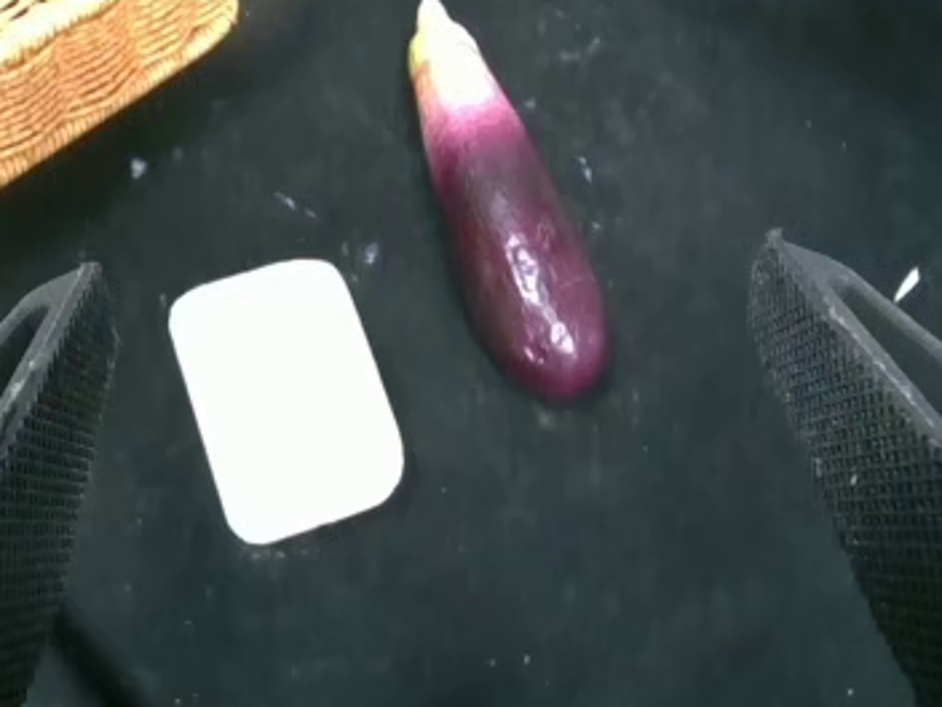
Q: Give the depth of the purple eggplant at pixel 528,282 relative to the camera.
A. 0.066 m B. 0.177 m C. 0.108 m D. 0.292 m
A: D
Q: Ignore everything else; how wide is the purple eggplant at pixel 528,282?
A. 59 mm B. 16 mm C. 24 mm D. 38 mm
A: D
